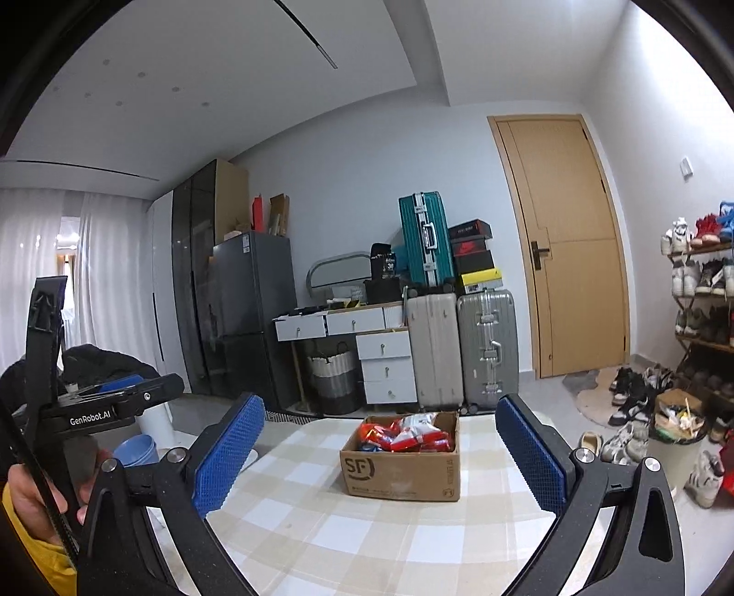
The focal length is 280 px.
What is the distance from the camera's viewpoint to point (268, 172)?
8.485ft

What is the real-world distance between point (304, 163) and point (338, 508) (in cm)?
287.9

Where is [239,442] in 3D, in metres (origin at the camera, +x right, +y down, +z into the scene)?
(-0.048, 0.042, 0.081)

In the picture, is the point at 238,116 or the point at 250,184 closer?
the point at 238,116

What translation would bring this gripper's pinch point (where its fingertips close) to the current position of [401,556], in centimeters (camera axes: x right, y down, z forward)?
(2.9, 30.7, 17.0)

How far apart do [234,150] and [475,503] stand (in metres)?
3.52

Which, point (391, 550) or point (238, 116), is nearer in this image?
point (391, 550)

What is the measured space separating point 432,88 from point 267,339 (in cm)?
281.1

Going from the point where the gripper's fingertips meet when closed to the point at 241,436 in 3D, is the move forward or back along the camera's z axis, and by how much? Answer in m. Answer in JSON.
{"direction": "back", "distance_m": 0.046}

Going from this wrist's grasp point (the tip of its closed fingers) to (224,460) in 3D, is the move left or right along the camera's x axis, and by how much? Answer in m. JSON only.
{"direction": "left", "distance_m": 0.050}

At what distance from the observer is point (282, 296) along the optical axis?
238.9 centimetres

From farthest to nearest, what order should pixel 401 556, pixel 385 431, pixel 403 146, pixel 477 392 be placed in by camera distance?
pixel 403 146
pixel 477 392
pixel 385 431
pixel 401 556

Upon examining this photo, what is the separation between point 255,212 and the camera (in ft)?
8.11

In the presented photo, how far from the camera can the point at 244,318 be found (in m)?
2.23

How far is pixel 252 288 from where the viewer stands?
2159 millimetres

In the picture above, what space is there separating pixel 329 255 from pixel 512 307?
1628mm

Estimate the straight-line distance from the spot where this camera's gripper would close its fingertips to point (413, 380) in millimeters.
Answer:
1796

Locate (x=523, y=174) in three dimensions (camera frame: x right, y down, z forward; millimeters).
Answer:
(1237, -1249, 1979)

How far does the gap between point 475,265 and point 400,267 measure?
0.54 meters

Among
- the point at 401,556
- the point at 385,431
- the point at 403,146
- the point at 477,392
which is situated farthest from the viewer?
the point at 403,146

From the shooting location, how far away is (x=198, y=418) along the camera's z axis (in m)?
2.10

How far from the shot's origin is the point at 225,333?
2346mm

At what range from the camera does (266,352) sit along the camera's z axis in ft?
7.10

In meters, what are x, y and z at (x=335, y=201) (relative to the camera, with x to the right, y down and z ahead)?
(-0.416, -1.087, 2.422)

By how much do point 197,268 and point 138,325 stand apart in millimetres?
1382

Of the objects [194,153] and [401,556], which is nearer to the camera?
[401,556]

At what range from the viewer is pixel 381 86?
6.405 feet
